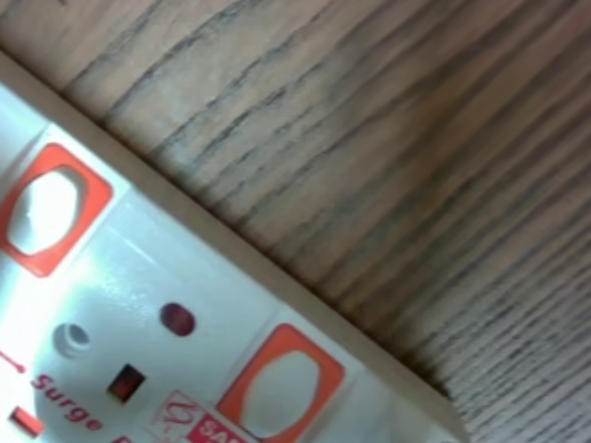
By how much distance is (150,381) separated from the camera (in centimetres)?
10.4

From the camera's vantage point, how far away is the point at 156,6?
0.382ft

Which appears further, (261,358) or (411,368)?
(411,368)

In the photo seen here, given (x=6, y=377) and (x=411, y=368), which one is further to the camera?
(x=411, y=368)

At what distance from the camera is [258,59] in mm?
118

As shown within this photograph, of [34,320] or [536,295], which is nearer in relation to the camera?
[34,320]

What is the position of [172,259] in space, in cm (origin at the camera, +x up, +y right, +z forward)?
(-0.7, -2.3, 10.4)

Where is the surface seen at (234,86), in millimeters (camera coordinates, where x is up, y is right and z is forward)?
(27, -13, 119)

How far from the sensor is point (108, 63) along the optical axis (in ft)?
0.391

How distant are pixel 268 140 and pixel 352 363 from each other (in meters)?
0.047

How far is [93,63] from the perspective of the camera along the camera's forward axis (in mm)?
119

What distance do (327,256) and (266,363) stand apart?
2.9 cm

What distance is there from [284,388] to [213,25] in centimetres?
7.2

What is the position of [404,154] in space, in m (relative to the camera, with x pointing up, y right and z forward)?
(0.013, 0.021, 0.120)

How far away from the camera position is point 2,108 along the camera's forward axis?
0.333 ft

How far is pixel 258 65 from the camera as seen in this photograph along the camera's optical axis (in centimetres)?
11.8

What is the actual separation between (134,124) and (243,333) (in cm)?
5.1

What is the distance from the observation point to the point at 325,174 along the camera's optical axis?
0.398 ft

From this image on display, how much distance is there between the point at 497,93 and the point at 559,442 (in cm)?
7.5

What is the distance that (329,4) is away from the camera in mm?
115

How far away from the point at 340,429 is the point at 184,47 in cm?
8.0
